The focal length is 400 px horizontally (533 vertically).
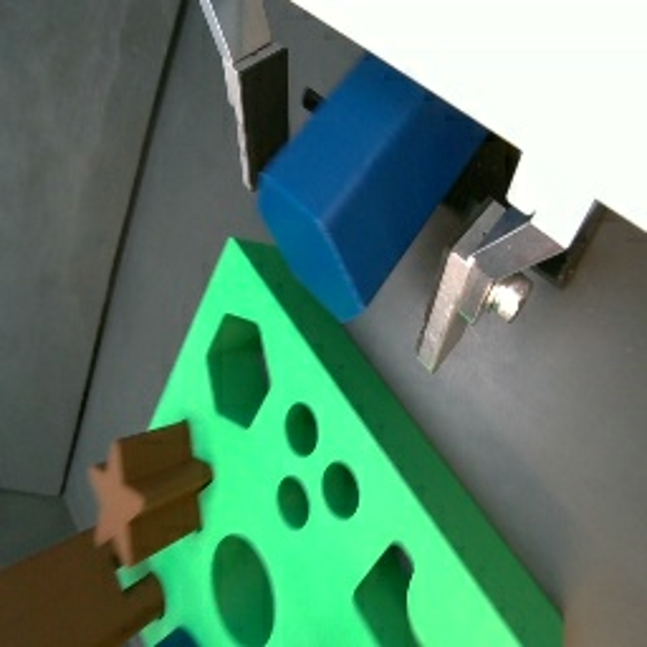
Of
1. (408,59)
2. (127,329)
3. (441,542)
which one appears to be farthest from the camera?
(127,329)

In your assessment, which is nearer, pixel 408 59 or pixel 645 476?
pixel 408 59

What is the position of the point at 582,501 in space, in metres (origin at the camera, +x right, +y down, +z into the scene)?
(0.127, 0.063, 0.186)

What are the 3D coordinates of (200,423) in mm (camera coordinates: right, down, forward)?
(-75, 47, 256)

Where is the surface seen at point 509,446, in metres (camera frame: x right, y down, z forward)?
(0.100, 0.047, 0.204)

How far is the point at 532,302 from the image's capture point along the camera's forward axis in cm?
19.7

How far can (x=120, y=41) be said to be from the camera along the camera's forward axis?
32.4cm

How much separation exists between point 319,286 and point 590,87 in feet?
0.307

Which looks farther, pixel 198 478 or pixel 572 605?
pixel 198 478

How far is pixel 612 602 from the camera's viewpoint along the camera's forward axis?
0.594 ft

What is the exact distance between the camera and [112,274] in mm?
399

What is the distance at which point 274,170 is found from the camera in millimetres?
120

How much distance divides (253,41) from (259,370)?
0.185m

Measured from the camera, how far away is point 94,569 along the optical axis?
0.264 m

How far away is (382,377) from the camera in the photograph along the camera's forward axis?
0.241 metres

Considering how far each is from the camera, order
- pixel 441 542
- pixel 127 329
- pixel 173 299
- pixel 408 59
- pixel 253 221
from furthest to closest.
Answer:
pixel 127 329, pixel 173 299, pixel 253 221, pixel 441 542, pixel 408 59

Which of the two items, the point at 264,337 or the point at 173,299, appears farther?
the point at 173,299

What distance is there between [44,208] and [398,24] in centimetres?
38.2

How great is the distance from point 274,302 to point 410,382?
8.7 cm

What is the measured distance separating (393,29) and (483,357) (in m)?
0.158

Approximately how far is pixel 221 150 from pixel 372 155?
22.6 cm

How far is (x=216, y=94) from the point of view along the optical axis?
31.3 centimetres

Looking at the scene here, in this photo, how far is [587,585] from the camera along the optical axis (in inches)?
7.32
